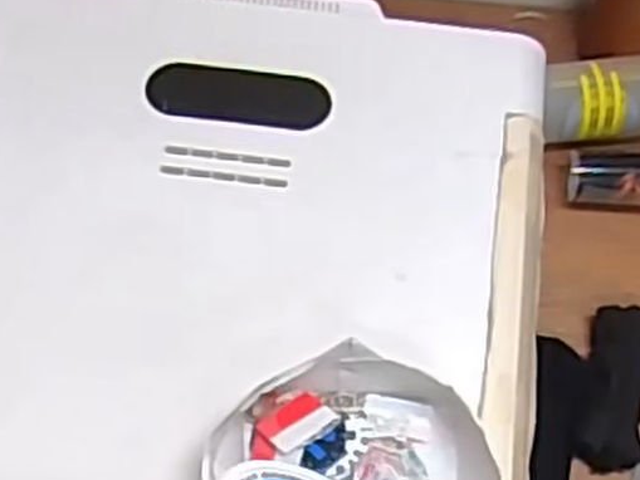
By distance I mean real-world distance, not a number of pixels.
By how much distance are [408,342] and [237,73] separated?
22.5 cm

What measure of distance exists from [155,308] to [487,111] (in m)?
0.25

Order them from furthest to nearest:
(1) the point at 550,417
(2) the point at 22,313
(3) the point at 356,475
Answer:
(1) the point at 550,417, (2) the point at 22,313, (3) the point at 356,475

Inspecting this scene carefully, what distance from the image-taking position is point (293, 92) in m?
0.69

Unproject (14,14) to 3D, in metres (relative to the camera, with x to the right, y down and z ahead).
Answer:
(-0.212, -0.155, 0.709)

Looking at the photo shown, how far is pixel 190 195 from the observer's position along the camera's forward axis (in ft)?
2.14

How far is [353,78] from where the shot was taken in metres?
0.69

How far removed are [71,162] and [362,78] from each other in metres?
0.20

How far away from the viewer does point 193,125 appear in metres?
0.68

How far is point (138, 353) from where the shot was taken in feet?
1.99

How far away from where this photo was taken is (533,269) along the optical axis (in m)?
0.64

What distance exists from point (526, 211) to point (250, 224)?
177mm

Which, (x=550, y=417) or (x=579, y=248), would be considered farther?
(x=579, y=248)

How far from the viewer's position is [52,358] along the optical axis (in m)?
0.60

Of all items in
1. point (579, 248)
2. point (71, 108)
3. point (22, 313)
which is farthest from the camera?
point (579, 248)

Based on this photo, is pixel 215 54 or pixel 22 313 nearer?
pixel 22 313

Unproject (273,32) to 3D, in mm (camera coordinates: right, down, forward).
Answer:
(-33, -142, 711)

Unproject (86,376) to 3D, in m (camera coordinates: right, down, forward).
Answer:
(-0.143, 0.083, 0.599)

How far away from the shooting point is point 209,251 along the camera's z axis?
2.094 feet

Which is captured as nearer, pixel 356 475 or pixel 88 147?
pixel 356 475

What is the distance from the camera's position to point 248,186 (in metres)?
0.65

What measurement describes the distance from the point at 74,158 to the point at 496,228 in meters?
0.28

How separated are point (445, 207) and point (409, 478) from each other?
7.22 inches
